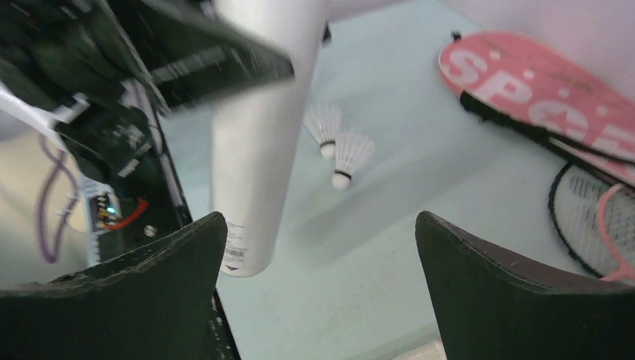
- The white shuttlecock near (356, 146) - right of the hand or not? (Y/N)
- Y.
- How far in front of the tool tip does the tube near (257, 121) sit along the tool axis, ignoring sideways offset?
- Roughly 3.1 in ahead of the tips.
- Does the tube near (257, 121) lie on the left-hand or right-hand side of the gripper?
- Confirmed: left.
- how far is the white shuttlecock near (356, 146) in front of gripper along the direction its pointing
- 10.1 in more.
